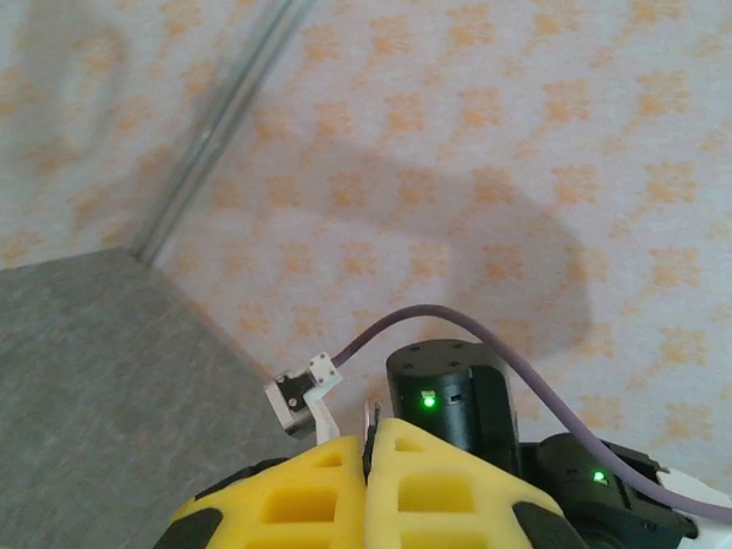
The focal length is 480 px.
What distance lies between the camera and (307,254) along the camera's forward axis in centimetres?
68.0

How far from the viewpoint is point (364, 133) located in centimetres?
61.8

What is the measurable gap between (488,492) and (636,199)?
1.841 feet

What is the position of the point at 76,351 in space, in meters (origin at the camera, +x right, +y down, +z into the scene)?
(-0.322, 0.086, 0.528)

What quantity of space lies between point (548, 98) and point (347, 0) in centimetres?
27.2

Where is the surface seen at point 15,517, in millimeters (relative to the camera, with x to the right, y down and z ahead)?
(-280, 194, 379)

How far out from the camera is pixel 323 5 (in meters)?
0.60

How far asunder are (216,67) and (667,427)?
27.86 inches

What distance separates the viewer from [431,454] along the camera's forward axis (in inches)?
3.08

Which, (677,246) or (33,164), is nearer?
(33,164)

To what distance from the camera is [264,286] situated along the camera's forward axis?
71.2 centimetres

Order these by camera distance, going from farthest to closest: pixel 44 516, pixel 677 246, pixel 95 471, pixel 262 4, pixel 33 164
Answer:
pixel 262 4, pixel 677 246, pixel 33 164, pixel 95 471, pixel 44 516

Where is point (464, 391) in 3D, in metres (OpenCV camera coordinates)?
(0.054, 0.064, 0.261)

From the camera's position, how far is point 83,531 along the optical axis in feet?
1.32

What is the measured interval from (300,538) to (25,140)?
21.20 inches

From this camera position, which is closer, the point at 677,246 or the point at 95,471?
the point at 95,471

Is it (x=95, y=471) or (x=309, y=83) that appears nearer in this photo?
(x=95, y=471)

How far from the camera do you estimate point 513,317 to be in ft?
1.99

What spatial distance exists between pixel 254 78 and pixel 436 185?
0.911ft

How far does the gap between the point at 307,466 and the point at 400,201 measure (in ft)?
1.85

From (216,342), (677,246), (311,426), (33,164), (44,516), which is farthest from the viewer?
(216,342)

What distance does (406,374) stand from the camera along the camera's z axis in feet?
0.88

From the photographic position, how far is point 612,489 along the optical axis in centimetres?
25.3
